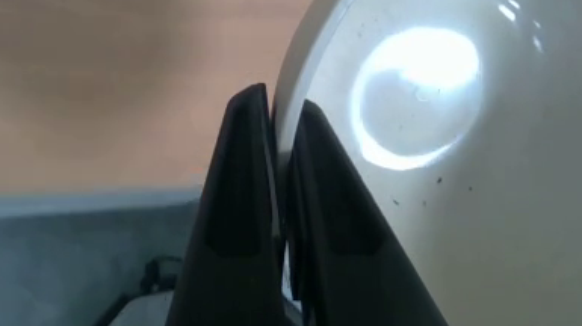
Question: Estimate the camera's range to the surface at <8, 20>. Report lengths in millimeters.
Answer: 240 mm

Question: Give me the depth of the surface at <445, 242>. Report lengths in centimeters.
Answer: 17.1 cm

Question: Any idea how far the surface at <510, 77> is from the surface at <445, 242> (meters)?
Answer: 0.059 m

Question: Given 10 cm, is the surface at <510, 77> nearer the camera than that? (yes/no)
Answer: no

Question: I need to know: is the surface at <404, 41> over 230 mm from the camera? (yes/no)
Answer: no

